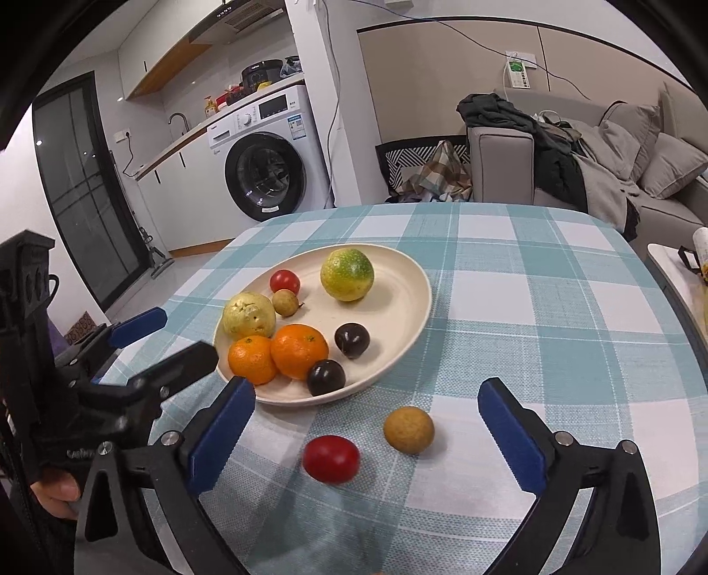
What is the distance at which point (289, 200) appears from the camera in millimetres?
1194

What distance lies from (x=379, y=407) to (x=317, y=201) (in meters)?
1.215

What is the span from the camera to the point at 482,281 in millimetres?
244

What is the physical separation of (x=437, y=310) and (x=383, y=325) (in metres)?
0.049

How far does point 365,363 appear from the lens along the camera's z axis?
0.637 ft

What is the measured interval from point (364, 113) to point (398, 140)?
1.064ft

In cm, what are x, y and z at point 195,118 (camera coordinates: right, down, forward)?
(-145.5, -159.3, 154.1)

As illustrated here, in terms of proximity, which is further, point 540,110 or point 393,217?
point 540,110

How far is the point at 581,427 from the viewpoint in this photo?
4.60 inches

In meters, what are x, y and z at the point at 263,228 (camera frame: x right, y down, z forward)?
(-0.210, -0.156, 0.504)

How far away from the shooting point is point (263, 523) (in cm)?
11.3

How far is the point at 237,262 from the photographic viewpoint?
15.90 inches

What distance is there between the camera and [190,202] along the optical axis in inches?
61.19

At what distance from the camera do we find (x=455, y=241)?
31.3 centimetres

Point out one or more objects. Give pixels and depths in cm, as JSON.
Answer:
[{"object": "green-yellow citrus", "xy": [346, 274], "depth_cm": 22.3}, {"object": "brown longan", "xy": [408, 429], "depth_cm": 12.8}, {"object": "pale guava", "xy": [249, 315], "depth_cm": 20.5}, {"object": "red tomato", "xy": [331, 458], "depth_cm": 12.2}, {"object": "cream plate", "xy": [416, 283], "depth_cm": 23.1}, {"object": "small tomato", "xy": [284, 281], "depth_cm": 26.2}]

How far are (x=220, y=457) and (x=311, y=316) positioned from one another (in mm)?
183

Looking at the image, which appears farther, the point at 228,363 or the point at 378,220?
the point at 378,220

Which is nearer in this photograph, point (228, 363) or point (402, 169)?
point (228, 363)
